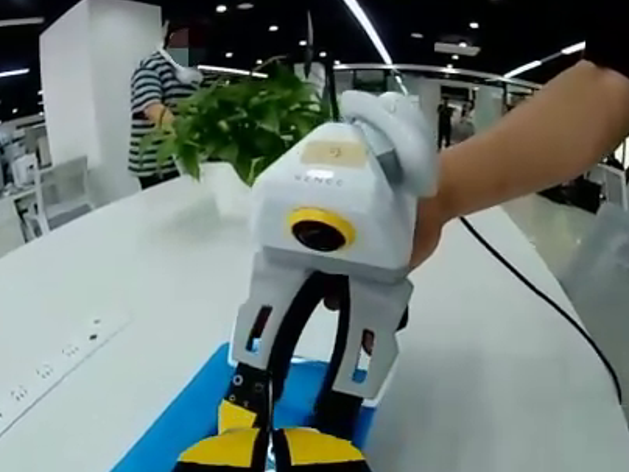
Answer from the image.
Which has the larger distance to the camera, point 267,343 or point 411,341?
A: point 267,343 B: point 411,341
B
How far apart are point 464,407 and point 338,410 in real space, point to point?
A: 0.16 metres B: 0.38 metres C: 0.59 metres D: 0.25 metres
A
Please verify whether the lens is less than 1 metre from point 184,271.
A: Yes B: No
A
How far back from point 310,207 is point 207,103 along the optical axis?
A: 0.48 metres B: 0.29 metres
A
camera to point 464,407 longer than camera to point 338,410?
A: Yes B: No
A
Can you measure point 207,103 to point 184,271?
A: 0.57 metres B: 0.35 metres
B
